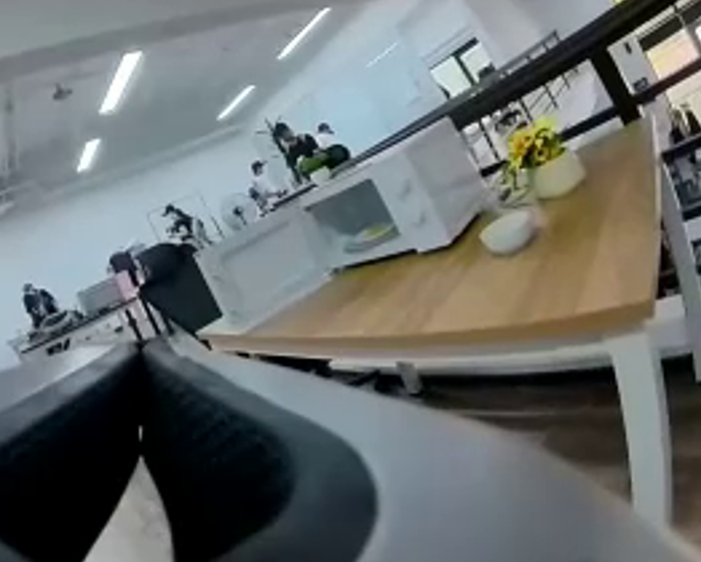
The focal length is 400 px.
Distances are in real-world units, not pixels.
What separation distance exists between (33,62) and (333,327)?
1.690 metres

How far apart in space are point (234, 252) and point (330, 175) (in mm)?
387

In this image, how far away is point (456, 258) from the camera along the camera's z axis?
3.041ft

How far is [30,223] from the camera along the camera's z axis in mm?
4204

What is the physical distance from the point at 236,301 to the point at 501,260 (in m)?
0.650

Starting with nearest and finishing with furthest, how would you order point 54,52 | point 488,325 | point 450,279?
1. point 488,325
2. point 450,279
3. point 54,52

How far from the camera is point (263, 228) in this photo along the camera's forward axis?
115.6 centimetres

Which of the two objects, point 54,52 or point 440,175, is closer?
point 440,175

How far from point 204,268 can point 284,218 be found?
0.949 feet

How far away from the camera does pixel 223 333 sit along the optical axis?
1189 millimetres

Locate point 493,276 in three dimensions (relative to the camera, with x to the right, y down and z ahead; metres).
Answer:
(0.241, -0.001, 0.754)

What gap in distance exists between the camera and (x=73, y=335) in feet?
11.197

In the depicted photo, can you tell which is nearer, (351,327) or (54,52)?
(351,327)

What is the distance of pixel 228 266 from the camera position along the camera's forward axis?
1.090 m

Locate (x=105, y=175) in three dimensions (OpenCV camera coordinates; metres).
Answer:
(-3.231, -1.322, 4.689)

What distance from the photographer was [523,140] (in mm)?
908

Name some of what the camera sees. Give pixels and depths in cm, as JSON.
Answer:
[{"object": "microwave", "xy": [391, 210], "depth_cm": 104.7}]

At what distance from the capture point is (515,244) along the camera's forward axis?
78.1 cm
